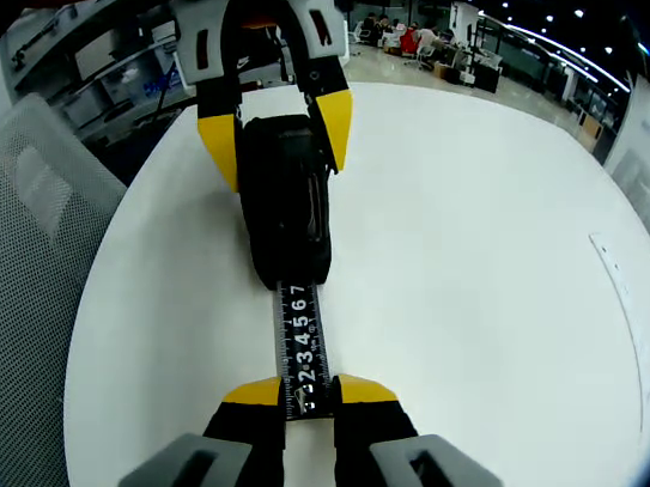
- Could you tell me the width of the tape measure located at x=305, y=376 in centimeters? Format: JSON
- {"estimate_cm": 2.4}
